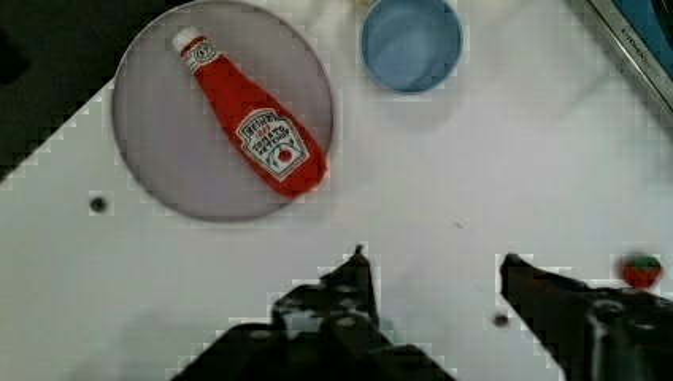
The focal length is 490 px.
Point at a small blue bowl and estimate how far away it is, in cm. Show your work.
Pixel: (411, 43)
Edge pixels: (361, 46), (461, 46)
Size in pixels = 461 - 361 = 100 px
True size ~ 11.0 cm
Distance from the camera = focal length * true size / size in pixels = 490 * 11.0 / 100 = 53.9 cm
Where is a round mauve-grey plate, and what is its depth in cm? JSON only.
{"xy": [159, 150], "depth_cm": 54.8}
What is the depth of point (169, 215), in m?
0.56
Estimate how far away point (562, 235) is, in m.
0.56
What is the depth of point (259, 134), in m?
0.48
